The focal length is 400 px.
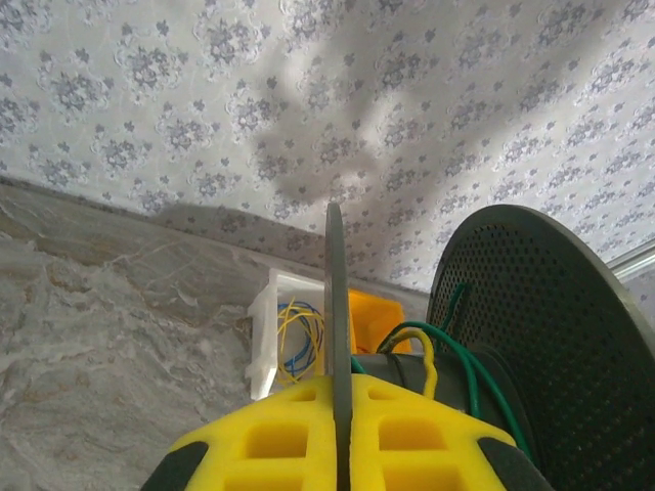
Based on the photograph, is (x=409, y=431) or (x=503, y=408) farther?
(x=503, y=408)

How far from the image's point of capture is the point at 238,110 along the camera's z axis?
0.462 meters

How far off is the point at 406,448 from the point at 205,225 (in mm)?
585

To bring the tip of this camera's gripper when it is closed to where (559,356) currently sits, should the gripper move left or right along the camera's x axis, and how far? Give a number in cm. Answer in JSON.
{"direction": "right", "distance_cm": 7.0}

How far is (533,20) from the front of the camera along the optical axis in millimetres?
416

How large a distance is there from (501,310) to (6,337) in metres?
0.477

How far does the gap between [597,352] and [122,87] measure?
0.473 meters

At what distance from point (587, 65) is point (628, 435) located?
0.504 metres

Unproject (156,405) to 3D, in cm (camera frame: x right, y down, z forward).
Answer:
(-20.0, 18.1, 45.1)

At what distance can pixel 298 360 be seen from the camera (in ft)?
1.881

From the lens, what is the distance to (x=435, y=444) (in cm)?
6.7

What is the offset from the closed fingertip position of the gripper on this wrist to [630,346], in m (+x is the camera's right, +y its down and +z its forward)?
(0.074, -0.010, 0.007)

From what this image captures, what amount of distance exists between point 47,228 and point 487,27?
0.557m

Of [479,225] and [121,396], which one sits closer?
[479,225]

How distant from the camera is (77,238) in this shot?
1.649 ft

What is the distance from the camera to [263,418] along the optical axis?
0.071 metres

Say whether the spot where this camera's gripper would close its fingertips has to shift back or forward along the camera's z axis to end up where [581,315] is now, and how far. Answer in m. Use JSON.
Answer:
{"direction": "forward", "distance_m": 0.023}

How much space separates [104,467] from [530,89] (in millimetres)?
629

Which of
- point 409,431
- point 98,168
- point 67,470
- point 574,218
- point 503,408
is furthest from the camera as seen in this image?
point 574,218

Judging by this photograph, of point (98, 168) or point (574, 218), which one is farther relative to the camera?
point (574, 218)

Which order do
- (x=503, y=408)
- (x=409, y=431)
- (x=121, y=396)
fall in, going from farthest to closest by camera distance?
(x=121, y=396) → (x=503, y=408) → (x=409, y=431)

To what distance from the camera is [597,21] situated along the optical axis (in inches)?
16.76

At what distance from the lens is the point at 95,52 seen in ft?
1.277

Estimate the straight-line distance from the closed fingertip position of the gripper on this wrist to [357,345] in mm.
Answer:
594

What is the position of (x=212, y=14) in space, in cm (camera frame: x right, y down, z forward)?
(-11.3, -21.8, 37.5)

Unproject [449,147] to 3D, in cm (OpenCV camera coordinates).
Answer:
(16.0, -13.4, 54.6)

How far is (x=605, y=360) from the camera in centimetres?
10.7
